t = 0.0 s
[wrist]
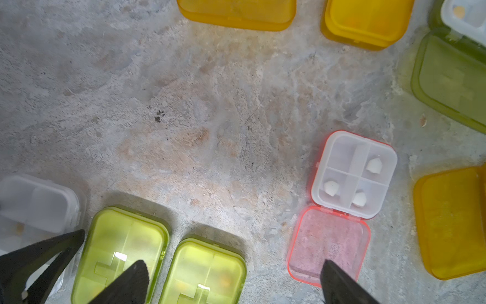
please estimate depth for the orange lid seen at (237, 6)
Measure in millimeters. 168
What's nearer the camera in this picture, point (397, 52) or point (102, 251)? point (102, 251)
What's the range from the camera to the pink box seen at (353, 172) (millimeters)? 186
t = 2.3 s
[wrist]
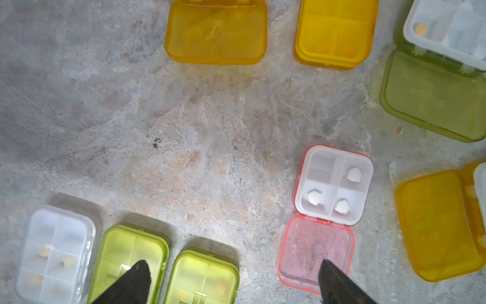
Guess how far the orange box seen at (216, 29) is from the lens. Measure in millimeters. 204
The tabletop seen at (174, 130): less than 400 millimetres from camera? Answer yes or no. Yes.
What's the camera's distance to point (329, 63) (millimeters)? 201
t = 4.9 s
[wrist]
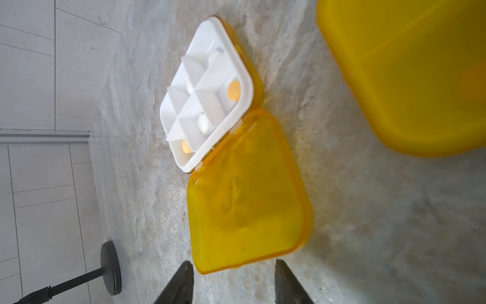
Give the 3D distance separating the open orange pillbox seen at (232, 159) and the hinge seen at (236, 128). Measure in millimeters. 24
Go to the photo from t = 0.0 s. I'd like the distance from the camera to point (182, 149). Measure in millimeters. 182
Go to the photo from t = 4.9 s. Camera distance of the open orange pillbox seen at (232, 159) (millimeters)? 138
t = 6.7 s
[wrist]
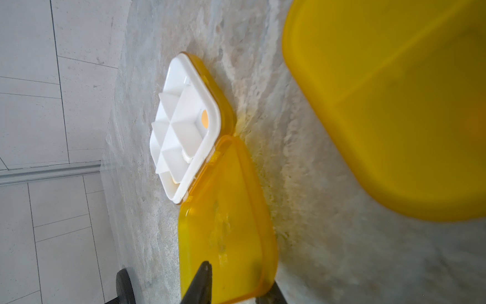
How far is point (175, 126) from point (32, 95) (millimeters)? 325
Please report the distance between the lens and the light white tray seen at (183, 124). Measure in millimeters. 140
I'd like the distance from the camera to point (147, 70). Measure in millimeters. 215
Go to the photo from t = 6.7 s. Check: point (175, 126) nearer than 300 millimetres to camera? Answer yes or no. Yes.
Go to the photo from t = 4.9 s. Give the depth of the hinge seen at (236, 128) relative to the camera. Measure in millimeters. 124
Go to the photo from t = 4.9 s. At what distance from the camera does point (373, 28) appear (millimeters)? 69
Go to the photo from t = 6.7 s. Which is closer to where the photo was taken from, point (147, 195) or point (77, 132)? point (147, 195)
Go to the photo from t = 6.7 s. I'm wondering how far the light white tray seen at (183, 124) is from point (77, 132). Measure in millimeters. 446
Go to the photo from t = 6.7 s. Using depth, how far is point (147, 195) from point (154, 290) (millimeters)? 144
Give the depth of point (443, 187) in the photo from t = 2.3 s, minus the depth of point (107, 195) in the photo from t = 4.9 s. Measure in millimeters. -219
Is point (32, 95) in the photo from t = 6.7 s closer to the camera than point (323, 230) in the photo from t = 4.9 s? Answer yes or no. No.
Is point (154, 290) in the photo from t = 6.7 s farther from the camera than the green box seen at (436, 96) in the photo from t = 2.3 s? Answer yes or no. Yes.
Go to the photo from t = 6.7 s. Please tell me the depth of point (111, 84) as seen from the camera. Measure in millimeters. 323
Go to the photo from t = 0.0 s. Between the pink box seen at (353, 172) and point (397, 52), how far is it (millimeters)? 123
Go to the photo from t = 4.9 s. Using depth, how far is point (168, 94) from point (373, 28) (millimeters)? 142
